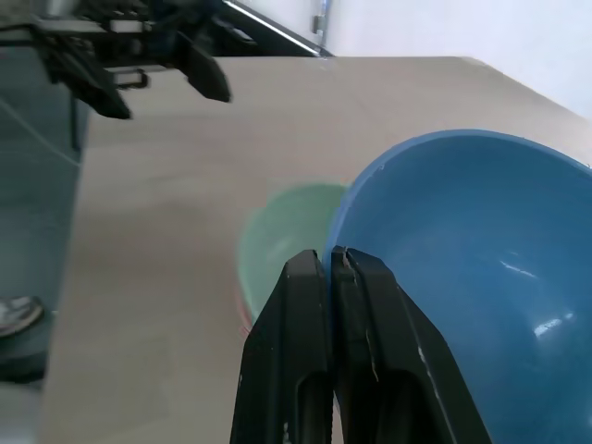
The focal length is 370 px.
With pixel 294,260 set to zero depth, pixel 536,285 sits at 0.058 metres.
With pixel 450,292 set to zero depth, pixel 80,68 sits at 0.082 metres.
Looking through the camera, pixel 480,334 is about 0.142 metres away.
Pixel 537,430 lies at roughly 0.127 metres from the camera.
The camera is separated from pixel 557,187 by 0.125 metres.
